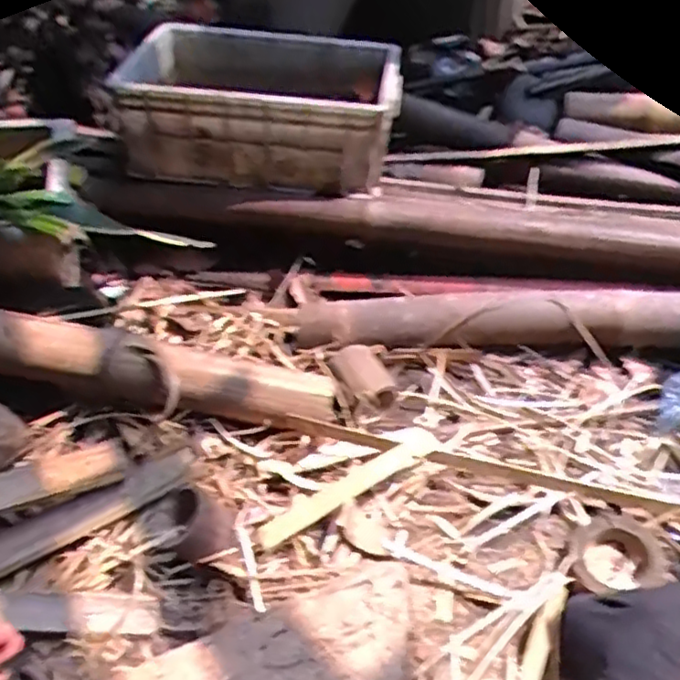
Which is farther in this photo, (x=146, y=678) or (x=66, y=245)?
(x=66, y=245)

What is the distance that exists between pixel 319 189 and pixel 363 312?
233 millimetres

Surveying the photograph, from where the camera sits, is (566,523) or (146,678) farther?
(566,523)

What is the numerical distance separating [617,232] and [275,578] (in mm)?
651

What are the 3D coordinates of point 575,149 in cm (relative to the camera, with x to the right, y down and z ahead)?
(39.1, -31.7, 111.5)

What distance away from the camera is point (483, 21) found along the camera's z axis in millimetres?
1317

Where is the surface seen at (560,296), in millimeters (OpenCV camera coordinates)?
(291, -57, 884)

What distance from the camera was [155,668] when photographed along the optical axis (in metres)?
0.594

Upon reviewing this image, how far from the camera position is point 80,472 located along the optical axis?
2.476 ft

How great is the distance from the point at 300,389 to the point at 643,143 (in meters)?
0.748

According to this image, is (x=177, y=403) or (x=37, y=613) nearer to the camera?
(x=37, y=613)

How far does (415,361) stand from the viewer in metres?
0.913

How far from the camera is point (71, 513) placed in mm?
743

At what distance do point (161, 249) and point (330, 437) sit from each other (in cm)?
45.4

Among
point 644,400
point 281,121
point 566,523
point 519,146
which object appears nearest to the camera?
point 566,523

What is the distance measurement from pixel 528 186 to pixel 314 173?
0.341 meters

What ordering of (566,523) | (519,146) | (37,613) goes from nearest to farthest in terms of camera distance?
(37,613) → (566,523) → (519,146)

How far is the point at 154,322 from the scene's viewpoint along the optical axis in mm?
1032

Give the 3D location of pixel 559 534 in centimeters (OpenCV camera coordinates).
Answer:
(24.1, 21.3, 73.5)

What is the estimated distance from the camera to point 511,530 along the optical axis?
2.390ft

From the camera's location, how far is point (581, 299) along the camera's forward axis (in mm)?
878

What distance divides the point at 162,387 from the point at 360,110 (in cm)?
48.0

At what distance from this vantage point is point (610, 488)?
2.467ft
